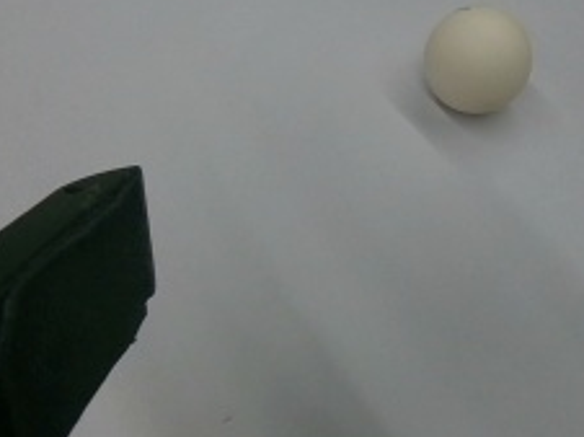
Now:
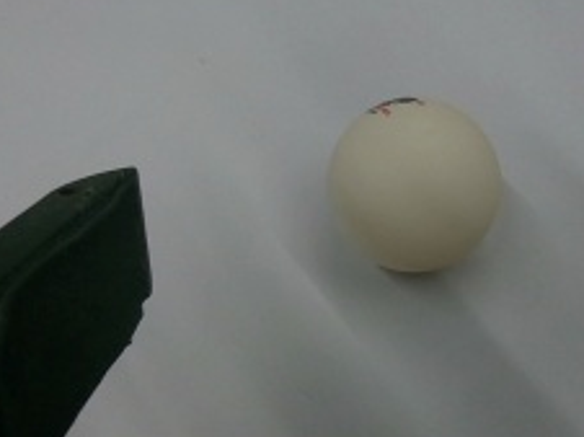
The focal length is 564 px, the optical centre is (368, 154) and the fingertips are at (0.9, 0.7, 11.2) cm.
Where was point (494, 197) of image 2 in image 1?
[526, 73]
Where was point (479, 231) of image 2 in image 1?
[516, 87]
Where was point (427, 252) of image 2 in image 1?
[481, 98]
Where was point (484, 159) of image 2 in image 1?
[524, 42]
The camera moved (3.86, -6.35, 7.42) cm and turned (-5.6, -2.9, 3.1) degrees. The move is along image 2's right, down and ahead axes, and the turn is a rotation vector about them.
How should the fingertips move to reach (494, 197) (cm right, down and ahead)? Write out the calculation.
Match in image 1: (526, 73)
Lens distortion: small
With the camera's turn undone = (526, 73) rotated by (5.6, 2.9, -3.1) degrees = (554, 4)
Disparity in y = 4 - 197 = -193 px
Pixels from centre = 4 - 154 = -150 px
Depth = (focal length * move down - pixels from centre * move ahead) / disparity = (564 * (-6.35) - (-150) * 7.42) / (-193) = (-3581.4 - (-1113)) / (-193) = -2468.4 / (-193) = 12.8 cm
Right of the camera = (x - centre x) * depth / focal length = (494 - 368) * 12.8 / 564 = 2.9 cm
Down from the camera = (y - centre y) * depth / focal length = (197 - 154) * 12.8 / 564 = 1.0 cm
Offset = (right, down, depth) - fingertips = (2.9, 1.0, 12.8) - (0.9, 0.7, 11.2) = (2.0, 0.3, 1.6) cm
Between the fingers? maybe
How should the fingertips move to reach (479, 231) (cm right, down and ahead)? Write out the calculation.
Match in image 1: (516, 87)
Lens distortion: small
With the camera's turn undone = (516, 87) rotated by (5.6, 2.9, -3.1) degrees = (544, 20)
Disparity in y = 20 - 231 = -211 px
Pixels from centre = 20 - 154 = -134 px
Depth = (focal length * move down - pixels from centre * move ahead) / disparity = (564 * (-6.35) - (-134) * 7.42) / (-211) = (-3581.4 - (-994.28)) / (-211) = -2587.12 / (-211) = 12.3 cm
Right of the camera = (x - centre x) * depth / focal length = (479 - 368) * 12.3 / 564 = 2.4 cm
Down from the camera = (y - centre y) * depth / focal length = (231 - 154) * 12.3 / 564 = 1.7 cm
Offset = (right, down, depth) - fingertips = (2.4, 1.7, 12.3) - (0.9, 0.7, 11.2) = (1.5, 1.0, 1.1) cm
Between the fingers? maybe
